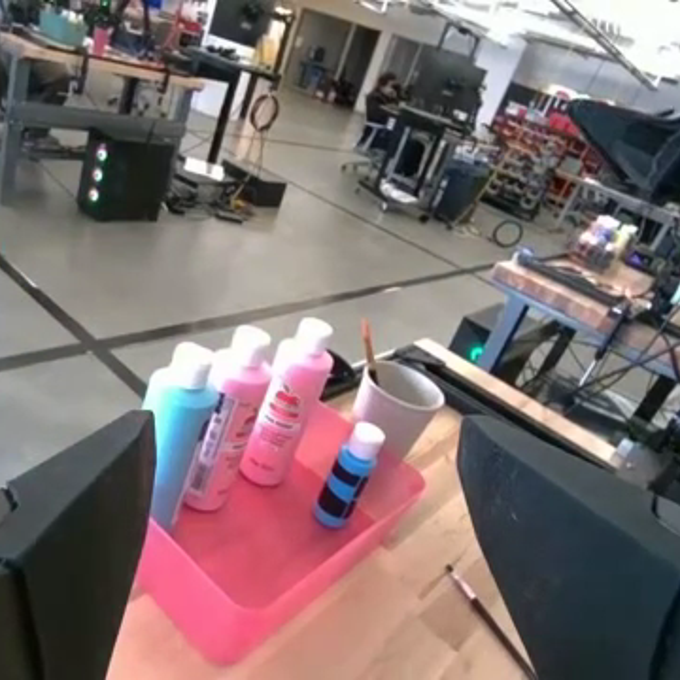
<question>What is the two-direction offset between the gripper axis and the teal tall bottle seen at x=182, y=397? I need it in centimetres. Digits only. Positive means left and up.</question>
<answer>(+6, -12)</answer>
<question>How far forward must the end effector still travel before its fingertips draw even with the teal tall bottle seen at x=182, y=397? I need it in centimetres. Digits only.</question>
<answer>28</answer>
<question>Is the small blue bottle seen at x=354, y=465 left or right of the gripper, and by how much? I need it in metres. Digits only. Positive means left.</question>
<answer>-0.08</answer>
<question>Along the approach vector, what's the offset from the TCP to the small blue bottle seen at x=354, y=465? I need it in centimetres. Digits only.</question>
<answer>36</answer>
